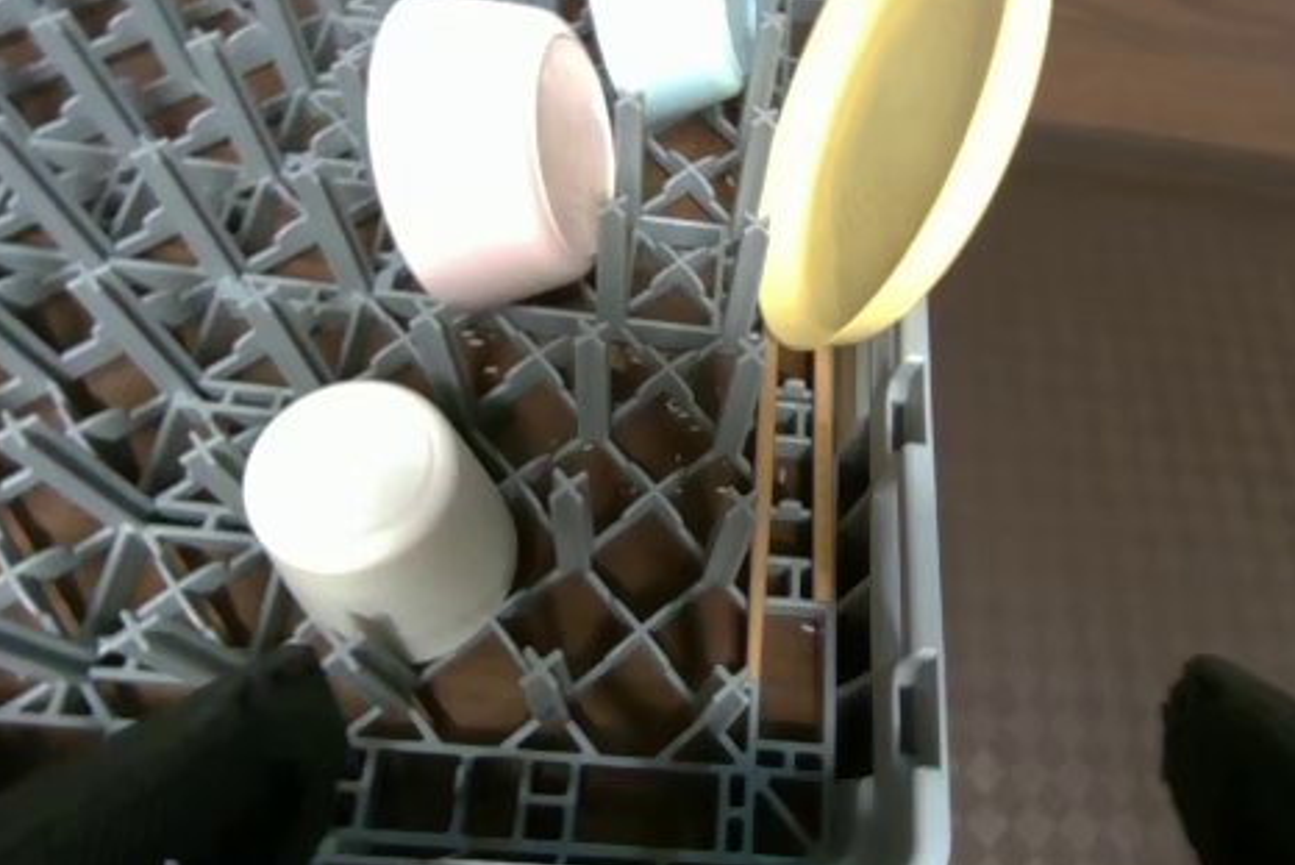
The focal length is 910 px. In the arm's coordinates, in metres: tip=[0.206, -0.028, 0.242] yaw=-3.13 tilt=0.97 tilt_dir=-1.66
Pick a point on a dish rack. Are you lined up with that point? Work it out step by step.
Dish rack: pixel (154, 246)
Where the gripper would land if lowered straight down: (642, 817)
Gap right in the picture: about -0.222 m
Gap up in the picture: about 0.217 m
Picture right, in the arm's axes = (cos(yaw), sin(yaw)) = (cos(-3.13), sin(-3.13)) = (-1.000, -0.012)
Picture up, in the arm's axes = (-sin(yaw), cos(yaw)) = (0.012, -1.000)
Move = gap right * picture right + gap up * picture up = -0.222 * (-1.000, -0.012) + 0.217 * (0.012, -1.000) = (0.225, -0.214) m
Target = tip + move = (0.206, -0.028) + (0.225, -0.214) = (0.431, -0.242) m
Distance to move = sqrt(0.225^2 + (-0.214)^2) = 0.311 m
Lined up (within 0.02 m)? 0.311 >= 0.02, so no
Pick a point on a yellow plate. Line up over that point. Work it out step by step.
Yellow plate: pixel (921, 65)
Where the gripper would land if lowered straight down: (642, 817)
Gap right in the picture: about 0.086 m
Gap up in the picture: about 0.255 m
Picture right, in the arm's axes = (cos(yaw), sin(yaw)) = (cos(-3.13), sin(-3.13)) = (-1.000, -0.012)
Picture up, in the arm's axes = (-sin(yaw), cos(yaw)) = (0.012, -1.000)
Move = gap right * picture right + gap up * picture up = 0.086 * (-1.000, -0.012) + 0.255 * (0.012, -1.000) = (-0.083, -0.256) m
Target = tip + move = (0.206, -0.028) + (-0.083, -0.256) = (0.123, -0.284) m
Distance to move = sqrt((-0.083)^2 + (-0.256)^2) = 0.269 m
Lined up before moving (within 0.02 m)? 0.269 >= 0.02, so no
